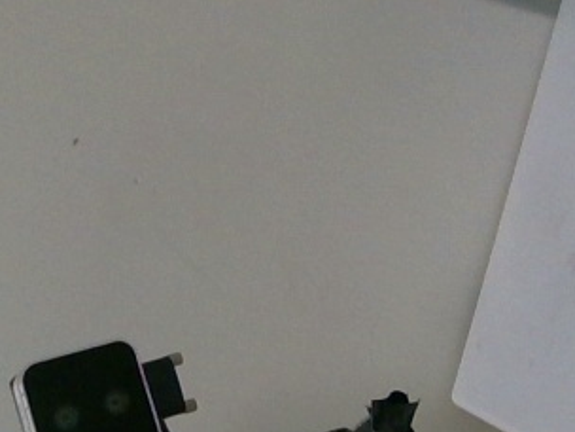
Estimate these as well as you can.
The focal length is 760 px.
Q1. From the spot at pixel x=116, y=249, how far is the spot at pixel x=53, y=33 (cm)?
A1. 21.6 centimeters

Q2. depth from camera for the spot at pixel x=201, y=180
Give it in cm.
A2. 74.2 centimeters

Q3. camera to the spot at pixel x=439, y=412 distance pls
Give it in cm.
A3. 78.5 centimeters

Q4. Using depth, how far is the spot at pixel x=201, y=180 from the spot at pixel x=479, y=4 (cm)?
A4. 32.3 centimeters

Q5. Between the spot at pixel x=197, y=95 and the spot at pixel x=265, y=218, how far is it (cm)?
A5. 13.7 centimeters

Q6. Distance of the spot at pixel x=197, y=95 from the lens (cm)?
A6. 74.0 centimeters

